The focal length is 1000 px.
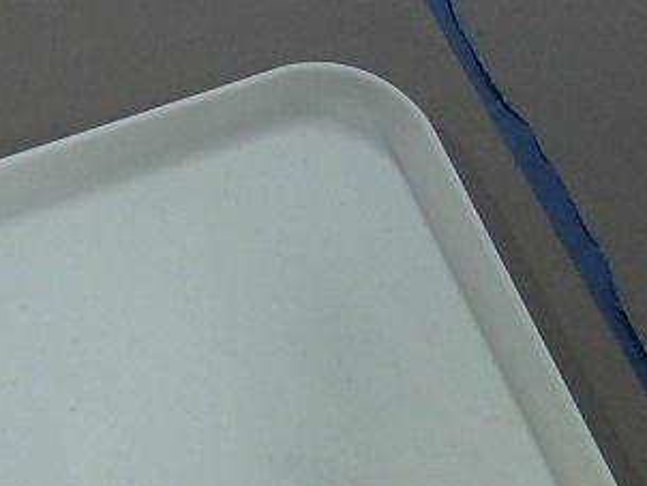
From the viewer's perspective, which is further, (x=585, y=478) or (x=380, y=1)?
(x=380, y=1)

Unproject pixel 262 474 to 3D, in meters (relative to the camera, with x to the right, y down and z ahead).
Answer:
(-0.015, 0.059, 0.257)

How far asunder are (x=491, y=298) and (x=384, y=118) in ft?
0.20

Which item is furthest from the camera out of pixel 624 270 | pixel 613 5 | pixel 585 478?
pixel 613 5

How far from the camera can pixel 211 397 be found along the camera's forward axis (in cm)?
26.1

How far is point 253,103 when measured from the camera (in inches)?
11.27

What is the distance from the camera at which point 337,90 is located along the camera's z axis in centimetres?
29.1

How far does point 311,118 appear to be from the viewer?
289 millimetres

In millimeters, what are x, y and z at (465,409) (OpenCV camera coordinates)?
(38, 44, 267)

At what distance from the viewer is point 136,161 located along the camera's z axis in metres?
0.28

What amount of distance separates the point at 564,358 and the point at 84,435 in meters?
0.13

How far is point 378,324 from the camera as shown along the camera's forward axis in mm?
272

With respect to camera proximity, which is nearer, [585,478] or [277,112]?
[585,478]

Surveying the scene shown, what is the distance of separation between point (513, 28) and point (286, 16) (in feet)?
0.23

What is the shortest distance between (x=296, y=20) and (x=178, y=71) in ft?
0.13

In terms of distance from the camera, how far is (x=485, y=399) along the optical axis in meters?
0.27

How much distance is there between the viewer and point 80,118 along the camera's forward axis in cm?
28.3

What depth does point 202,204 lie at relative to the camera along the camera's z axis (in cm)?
27.8

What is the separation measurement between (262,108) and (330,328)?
2.64 inches

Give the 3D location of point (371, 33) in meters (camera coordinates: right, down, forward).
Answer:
(0.015, -0.064, 0.303)

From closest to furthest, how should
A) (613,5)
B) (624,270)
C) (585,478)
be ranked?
(585,478) → (624,270) → (613,5)

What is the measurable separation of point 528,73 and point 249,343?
12.1 centimetres

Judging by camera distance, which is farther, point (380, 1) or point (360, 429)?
point (380, 1)
